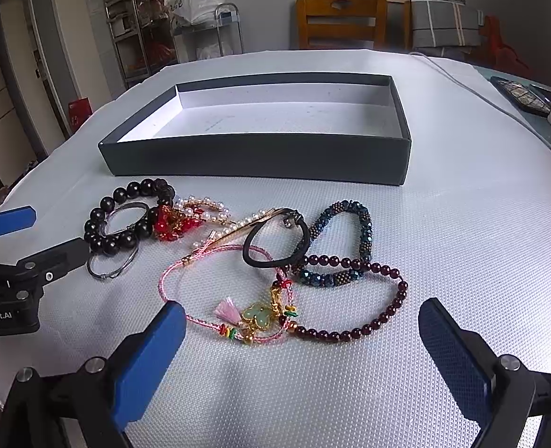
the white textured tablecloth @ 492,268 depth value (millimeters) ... 145
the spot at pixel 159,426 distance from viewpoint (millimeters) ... 109
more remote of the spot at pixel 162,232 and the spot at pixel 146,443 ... spot at pixel 162,232
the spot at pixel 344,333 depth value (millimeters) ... 132
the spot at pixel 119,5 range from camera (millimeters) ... 1698
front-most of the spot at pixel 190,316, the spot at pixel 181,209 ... spot at pixel 190,316
